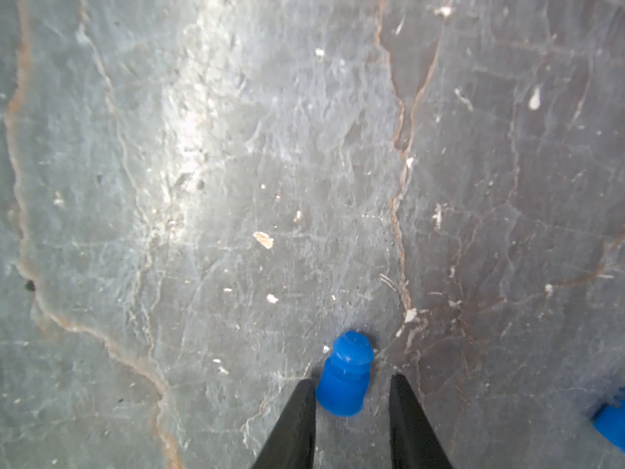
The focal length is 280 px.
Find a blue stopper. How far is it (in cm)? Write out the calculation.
Position in the image: (342, 387)
Opposite edges: (333, 413), (360, 334)
Span in the image = √((360 − 333)² + (413 − 334)²) = 83 px
Actual span ≈ 2.7 cm
Distance = focal length × actual span / span in the image = 280 × 2.7 / 83 = 9.1 cm
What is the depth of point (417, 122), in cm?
8.0
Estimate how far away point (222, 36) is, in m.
0.073
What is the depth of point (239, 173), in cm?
8.2
